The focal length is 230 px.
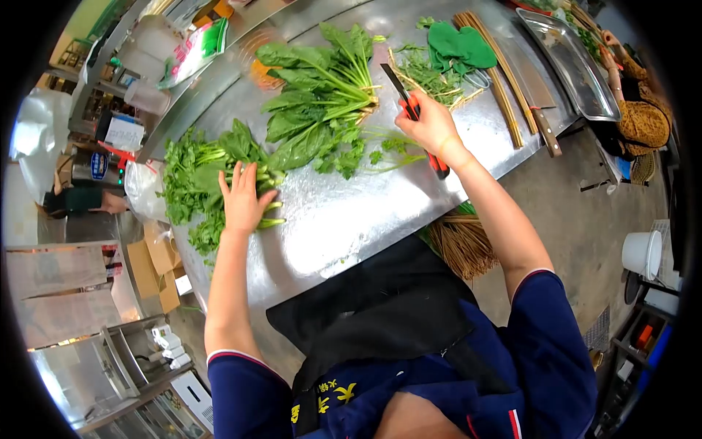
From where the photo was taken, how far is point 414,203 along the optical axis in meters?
0.396

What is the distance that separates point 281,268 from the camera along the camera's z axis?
1.507ft

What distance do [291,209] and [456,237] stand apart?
669 millimetres

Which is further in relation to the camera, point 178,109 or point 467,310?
point 178,109

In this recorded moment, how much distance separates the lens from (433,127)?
269 mm

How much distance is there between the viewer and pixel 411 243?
1.575 ft

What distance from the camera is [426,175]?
389mm

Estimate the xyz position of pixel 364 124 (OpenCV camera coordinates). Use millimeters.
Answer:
(39, -194, 426)

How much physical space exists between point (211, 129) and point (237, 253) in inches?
16.49

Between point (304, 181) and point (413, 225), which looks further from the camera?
point (304, 181)

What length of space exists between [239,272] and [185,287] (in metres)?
1.121

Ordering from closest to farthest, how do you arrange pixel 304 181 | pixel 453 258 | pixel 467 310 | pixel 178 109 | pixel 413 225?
pixel 467 310, pixel 413 225, pixel 304 181, pixel 178 109, pixel 453 258

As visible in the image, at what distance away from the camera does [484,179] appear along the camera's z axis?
0.830 feet

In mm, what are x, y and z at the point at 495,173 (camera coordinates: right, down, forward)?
(292, -92, 362)

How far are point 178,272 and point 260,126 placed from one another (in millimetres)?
1316

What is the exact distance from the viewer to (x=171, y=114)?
1.689 feet

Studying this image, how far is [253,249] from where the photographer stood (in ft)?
1.553

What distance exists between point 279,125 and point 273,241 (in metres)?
0.239

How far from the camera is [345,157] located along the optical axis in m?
0.417

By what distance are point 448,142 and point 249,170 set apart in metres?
0.371

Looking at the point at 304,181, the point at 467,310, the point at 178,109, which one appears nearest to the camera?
the point at 467,310

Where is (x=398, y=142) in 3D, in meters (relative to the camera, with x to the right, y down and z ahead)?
(0.096, -0.142, 0.386)

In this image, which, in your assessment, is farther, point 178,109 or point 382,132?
point 178,109
